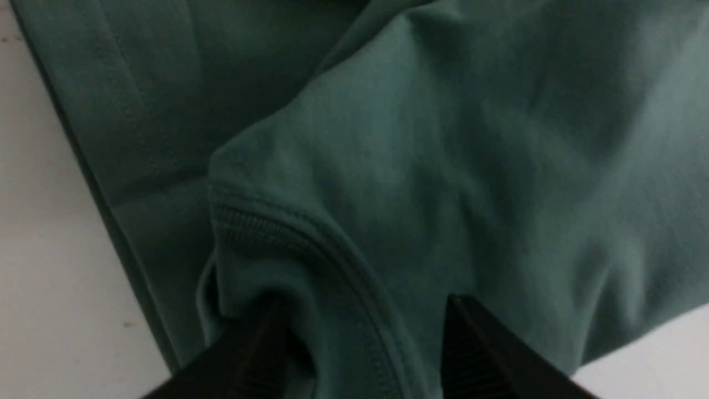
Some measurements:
The real-world distance between the surface at (316, 66) and the surface at (550, 110) is approximately 4 in.
From the lens, the surface at (128, 65) is about 6 in away.
The straight-line distance between the surface at (441, 176) and the surface at (606, 93) is 3 in.
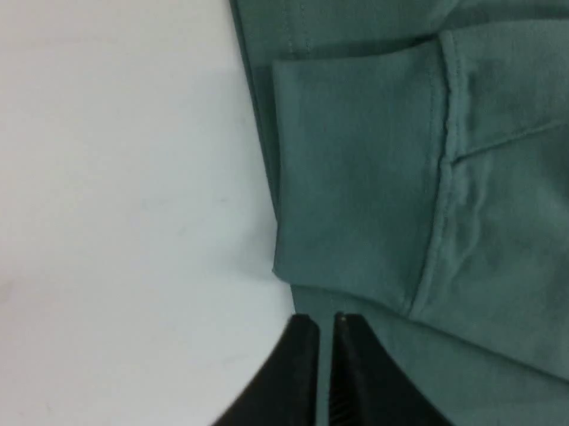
The real-world distance between the surface at (514, 127) and the surface at (67, 397) is approximately 8 in.
From the lens, the surface at (389, 89) is about 7 in away.
The straight-line distance between the surface at (133, 95) and the surface at (29, 141) is 2 in.
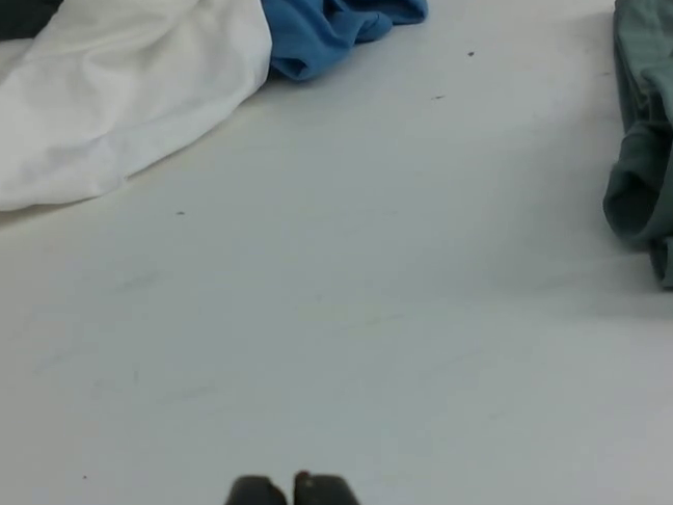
The real-world distance between the surface at (521, 283) and the surface at (292, 375) is approximately 4 in.
From the lens, the surface at (57, 308) is about 15 in away.
The straight-line distance between the surface at (574, 420) and the surface at (409, 211) is 5 in.
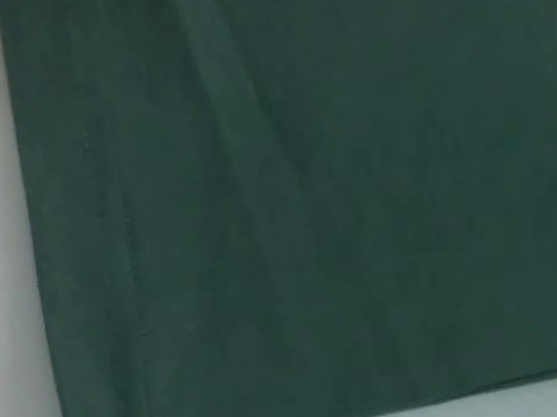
The real-world distance between the surface at (186, 64) and the surface at (160, 307) is approximately 2 in.
From the lens, the surface at (186, 64) is about 10 in away.
The straight-line distance between the surface at (128, 380) and the surface at (258, 198) is 2 in.
